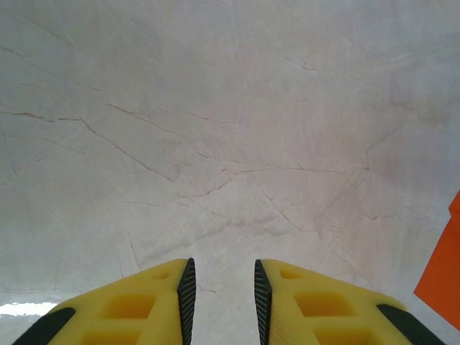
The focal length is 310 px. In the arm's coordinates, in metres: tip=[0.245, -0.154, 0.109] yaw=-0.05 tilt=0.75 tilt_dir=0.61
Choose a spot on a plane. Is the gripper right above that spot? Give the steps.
Plane: pixel (453, 276)
Going straight down, the gripper lands at: (123, 221)
Offset right in the image ≈ 0.286 m
Offset up in the image ≈ -0.081 m
Image right, in the arm's axes = (cos(yaw), sin(yaw)) = (cos(-0.05), sin(-0.05)) = (0.999, -0.050)
Image up, in the arm's axes = (-sin(yaw), cos(yaw)) = (0.050, 0.999)
Move = offset right · image right + offset up · image up = 0.286 · (0.999, -0.050) + (-0.081) · (0.050, 0.999) = (0.282, -0.095) m
Target = tip + move = (0.245, -0.154) + (0.282, -0.095) = (0.527, -0.249) m
Distance to move = √(0.282² + (-0.095)²) = 0.298 m
Lined up (within 0.02 m)? 0.298 ≥ 0.02, so no
